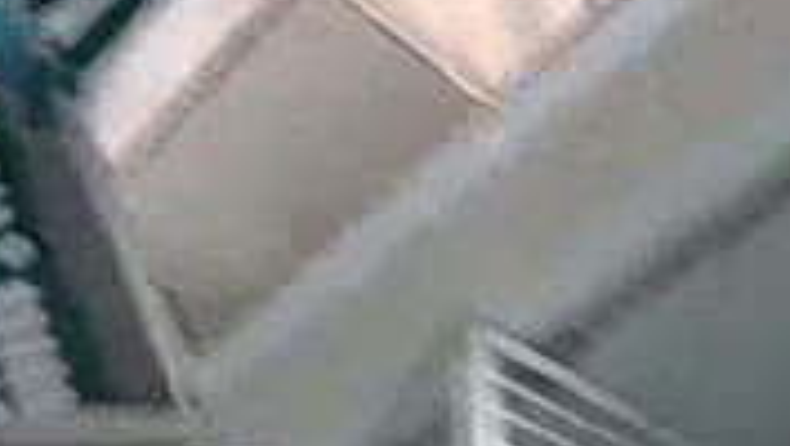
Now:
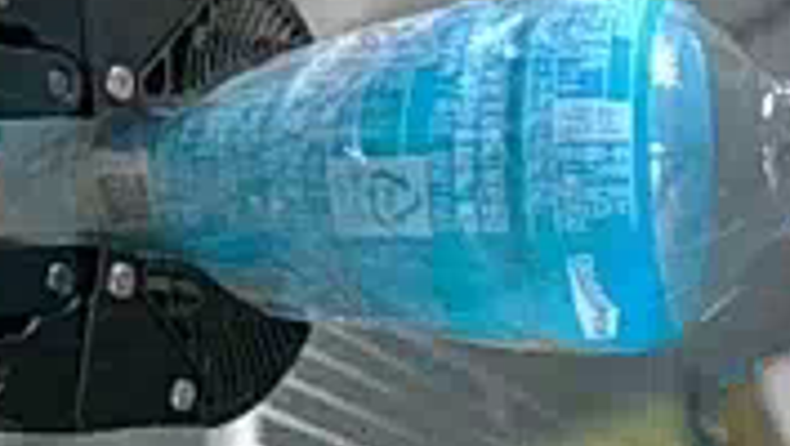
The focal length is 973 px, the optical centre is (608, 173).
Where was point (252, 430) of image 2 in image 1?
out of view
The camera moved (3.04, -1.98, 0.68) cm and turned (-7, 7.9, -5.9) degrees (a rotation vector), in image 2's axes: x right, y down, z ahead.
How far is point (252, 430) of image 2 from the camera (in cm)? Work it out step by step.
In image 1: out of view, so can't triangulate
Estimated depth ≈ 33.1 cm
